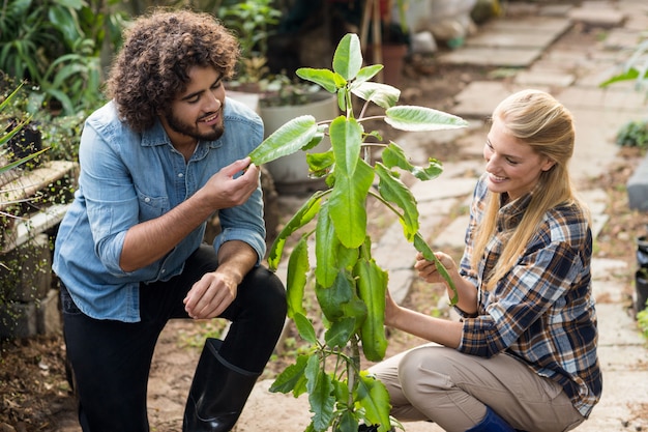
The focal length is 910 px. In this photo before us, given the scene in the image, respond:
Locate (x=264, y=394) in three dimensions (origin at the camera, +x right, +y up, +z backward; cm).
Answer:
(-21, -62, -315)

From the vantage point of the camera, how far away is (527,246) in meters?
2.34

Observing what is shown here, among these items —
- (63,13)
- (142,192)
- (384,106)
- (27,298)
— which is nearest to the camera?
(384,106)

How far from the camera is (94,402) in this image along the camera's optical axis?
2.56 m

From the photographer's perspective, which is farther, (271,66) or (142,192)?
(271,66)

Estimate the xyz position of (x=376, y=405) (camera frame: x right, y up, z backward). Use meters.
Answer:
(0.13, -0.46, -2.20)

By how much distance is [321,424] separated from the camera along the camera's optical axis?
7.07ft

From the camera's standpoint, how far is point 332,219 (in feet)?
6.52

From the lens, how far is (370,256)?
2.19m

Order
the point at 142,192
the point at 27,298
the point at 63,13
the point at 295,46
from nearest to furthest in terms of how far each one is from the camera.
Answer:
the point at 142,192, the point at 27,298, the point at 63,13, the point at 295,46

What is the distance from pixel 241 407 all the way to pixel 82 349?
19.0 inches

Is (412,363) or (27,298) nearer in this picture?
(412,363)

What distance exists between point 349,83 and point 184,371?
1620 mm

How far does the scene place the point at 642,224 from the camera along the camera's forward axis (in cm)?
458

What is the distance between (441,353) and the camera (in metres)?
2.41

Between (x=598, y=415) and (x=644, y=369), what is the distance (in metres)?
0.42

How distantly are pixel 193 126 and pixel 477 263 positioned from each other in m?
0.88

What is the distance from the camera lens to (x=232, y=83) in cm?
521

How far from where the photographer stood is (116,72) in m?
2.52

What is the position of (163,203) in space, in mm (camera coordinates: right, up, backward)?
(-451, 35, -2553)

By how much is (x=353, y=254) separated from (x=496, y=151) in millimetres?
531

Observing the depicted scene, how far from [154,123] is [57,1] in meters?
1.96

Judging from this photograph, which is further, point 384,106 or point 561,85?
point 561,85
